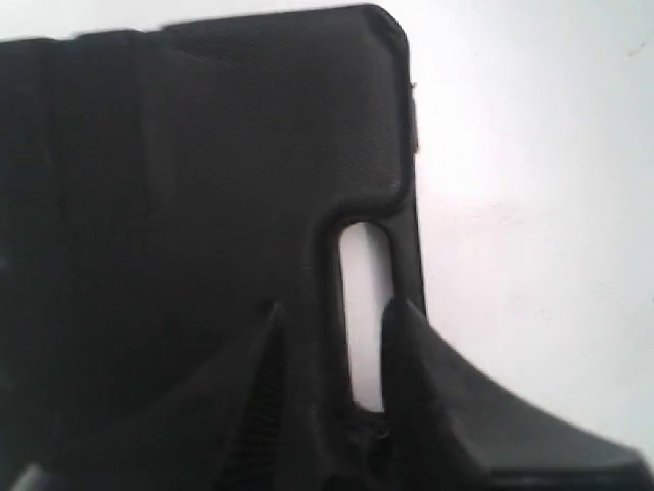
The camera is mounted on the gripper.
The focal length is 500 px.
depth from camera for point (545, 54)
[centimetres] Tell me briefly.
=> From where the picture was taken, point (545, 54) is about 25.2 cm away.
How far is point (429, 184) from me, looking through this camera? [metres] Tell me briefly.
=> In camera coordinates, point (429, 184) has a depth of 0.260 m.
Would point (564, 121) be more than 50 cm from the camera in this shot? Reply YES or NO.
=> NO
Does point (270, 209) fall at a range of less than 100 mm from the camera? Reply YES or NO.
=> NO
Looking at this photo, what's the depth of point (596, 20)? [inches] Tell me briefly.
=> The depth of point (596, 20) is 9.8 in.
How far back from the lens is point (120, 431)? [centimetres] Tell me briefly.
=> The estimated depth of point (120, 431) from the camera is 6.7 cm.
